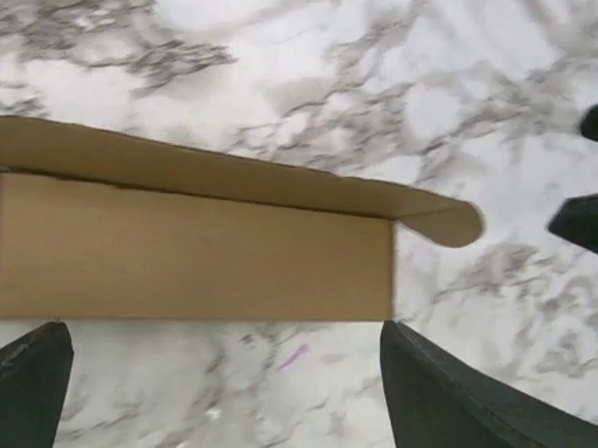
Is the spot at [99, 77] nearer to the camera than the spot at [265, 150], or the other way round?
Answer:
the spot at [99, 77]
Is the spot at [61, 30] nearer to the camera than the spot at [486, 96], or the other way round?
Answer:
the spot at [61, 30]
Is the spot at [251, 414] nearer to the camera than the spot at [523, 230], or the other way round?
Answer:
the spot at [251, 414]
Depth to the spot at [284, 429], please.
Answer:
14 inches
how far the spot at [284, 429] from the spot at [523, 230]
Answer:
11 inches
